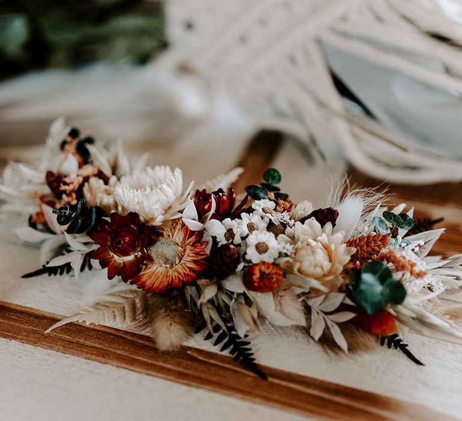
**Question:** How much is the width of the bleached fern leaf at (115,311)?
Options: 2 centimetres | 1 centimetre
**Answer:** 2 centimetres

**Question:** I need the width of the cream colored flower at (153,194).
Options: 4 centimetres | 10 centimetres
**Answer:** 4 centimetres

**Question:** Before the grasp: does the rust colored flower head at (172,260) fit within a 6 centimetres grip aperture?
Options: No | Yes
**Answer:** Yes

